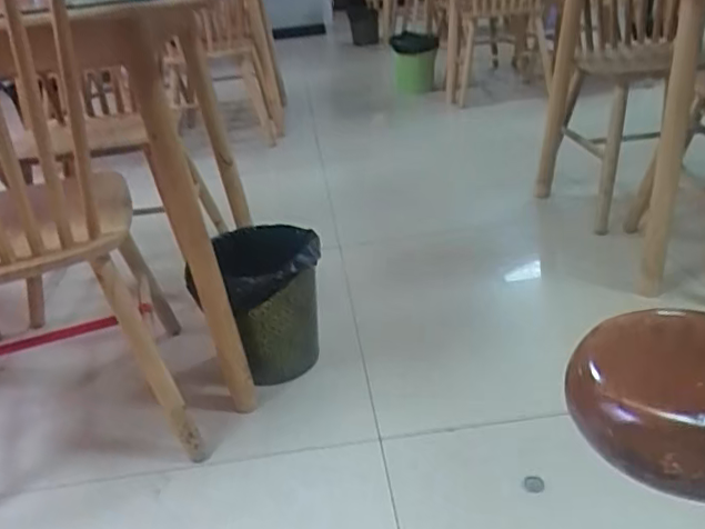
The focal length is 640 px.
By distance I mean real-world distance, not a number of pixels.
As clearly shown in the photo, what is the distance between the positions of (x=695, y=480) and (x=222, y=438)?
41.41 inches

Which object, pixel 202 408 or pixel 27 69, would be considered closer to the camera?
pixel 27 69

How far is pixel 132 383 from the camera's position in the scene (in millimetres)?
1280

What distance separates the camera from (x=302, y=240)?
125.6 cm

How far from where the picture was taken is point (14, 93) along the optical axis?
80.9 cm

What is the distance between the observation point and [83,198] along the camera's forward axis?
3.087 ft

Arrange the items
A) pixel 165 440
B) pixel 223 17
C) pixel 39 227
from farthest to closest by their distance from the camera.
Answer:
pixel 223 17 → pixel 165 440 → pixel 39 227

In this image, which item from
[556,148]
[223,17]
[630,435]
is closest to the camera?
[630,435]

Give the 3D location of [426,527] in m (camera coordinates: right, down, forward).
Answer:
(0.110, 0.389, 0.952)

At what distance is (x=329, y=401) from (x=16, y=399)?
0.67 metres

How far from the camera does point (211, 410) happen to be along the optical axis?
3.973ft

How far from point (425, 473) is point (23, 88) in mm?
792

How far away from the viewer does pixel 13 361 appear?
1.39m

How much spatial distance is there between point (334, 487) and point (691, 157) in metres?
2.06

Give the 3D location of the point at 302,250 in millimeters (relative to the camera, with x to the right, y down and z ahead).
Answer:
(-94, -26, 1209)

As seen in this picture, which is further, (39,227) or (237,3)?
(237,3)

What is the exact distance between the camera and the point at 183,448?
3.576ft

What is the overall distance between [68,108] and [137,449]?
0.60 meters

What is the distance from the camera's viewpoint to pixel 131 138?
1.57m

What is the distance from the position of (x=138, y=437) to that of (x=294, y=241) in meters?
0.46

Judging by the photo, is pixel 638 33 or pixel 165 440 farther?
pixel 638 33

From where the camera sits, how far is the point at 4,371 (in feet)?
4.53

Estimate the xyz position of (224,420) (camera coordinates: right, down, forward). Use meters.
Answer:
(-0.235, 0.287, 1.180)
